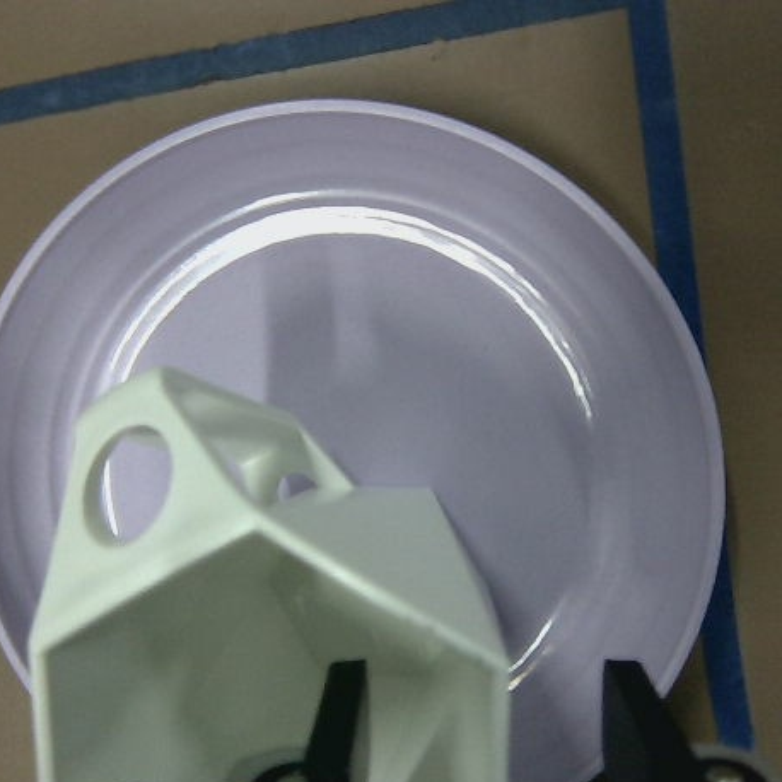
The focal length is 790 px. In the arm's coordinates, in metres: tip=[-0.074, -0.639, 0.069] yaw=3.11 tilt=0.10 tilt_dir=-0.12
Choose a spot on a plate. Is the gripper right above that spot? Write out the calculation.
Plate: pixel (391, 256)
Where the gripper would land: (497, 598)
Error right in the image ≈ -0.029 m
Error up in the image ≈ 0.094 m
Image right, in the arm's axes = (cos(yaw), sin(yaw)) = (cos(3.11), sin(3.11)) = (-1.000, 0.032)
Image up, in the arm's axes = (-sin(yaw), cos(yaw)) = (-0.032, -1.000)
Move = error right × image right + error up × image up = -0.029 × (-1.000, 0.032) + 0.094 × (-0.032, -1.000) = (0.026, -0.095) m
New position = tip + move = (-0.074, -0.639) + (0.026, -0.095) = (-0.048, -0.734) m
Distance to move = √(0.026² + (-0.095)²) = 0.098 m
Lined up (within 0.02 m)? 0.098 ≥ 0.02, so no
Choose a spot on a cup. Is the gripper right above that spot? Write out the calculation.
Cup: pixel (222, 649)
Where the gripper would land: (497, 598)
Error right in the image ≈ -0.060 m
Error up in the image ≈ 0.004 m
Image right, in the arm's axes = (cos(yaw), sin(yaw)) = (cos(3.11), sin(3.11)) = (-1.000, 0.032)
Image up, in the arm's axes = (-sin(yaw), cos(yaw)) = (-0.032, -1.000)
Move = error right × image right + error up × image up = -0.060 × (-1.000, 0.032) + 0.004 × (-0.032, -1.000) = (0.060, -0.006) m
New position = tip + move = (-0.074, -0.639) + (0.060, -0.006) = (-0.014, -0.645) m
Distance to move = √(0.060² + (-0.006)²) = 0.060 m
Lined up (within 0.02 m)? 0.060 ≥ 0.02, so no
